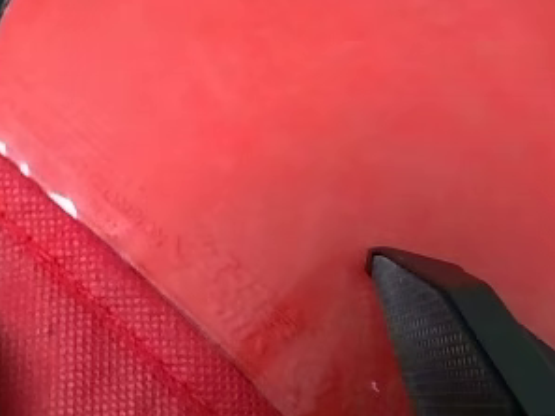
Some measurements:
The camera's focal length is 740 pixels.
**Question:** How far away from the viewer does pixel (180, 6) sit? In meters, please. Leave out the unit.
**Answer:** 0.146

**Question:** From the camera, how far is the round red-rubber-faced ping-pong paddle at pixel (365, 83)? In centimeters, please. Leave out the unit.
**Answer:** 14.9

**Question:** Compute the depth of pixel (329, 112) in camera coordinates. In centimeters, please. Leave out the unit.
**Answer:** 14.7

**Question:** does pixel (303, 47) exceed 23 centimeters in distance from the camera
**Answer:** No

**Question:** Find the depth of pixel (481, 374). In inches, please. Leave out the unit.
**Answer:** 3.7

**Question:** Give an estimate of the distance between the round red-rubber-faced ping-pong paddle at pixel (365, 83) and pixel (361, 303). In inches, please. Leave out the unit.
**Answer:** 1.7

